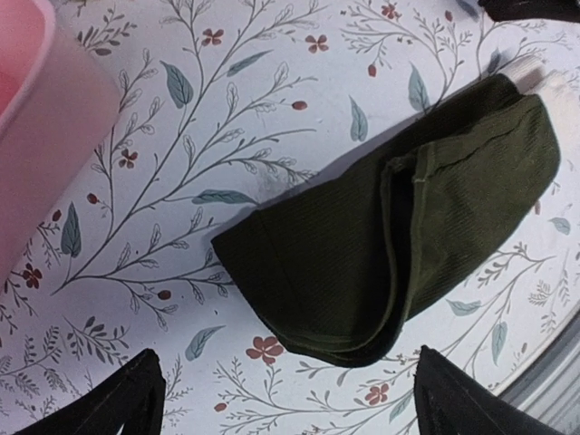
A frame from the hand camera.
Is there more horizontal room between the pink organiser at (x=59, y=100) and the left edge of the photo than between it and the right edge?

no

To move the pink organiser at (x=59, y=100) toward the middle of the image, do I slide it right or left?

right

